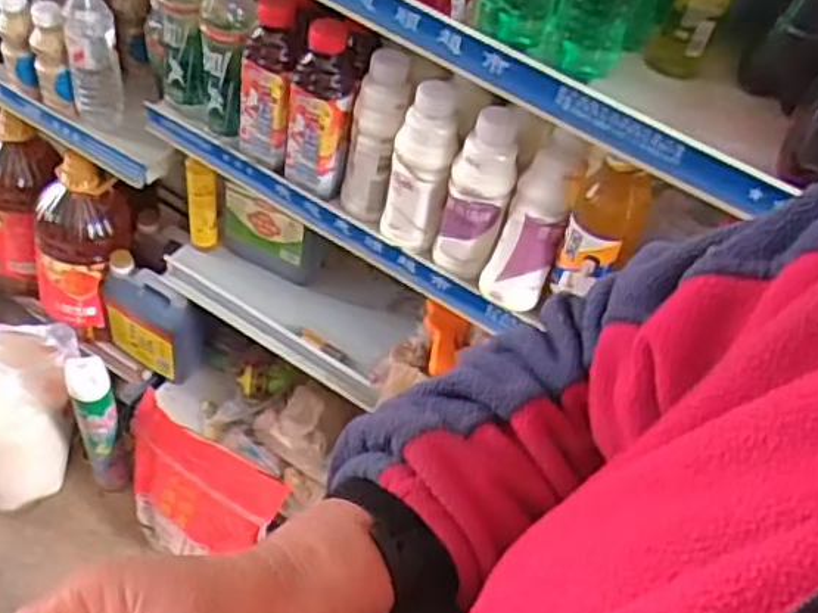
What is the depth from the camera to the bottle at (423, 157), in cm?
93.7
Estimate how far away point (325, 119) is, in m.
0.944
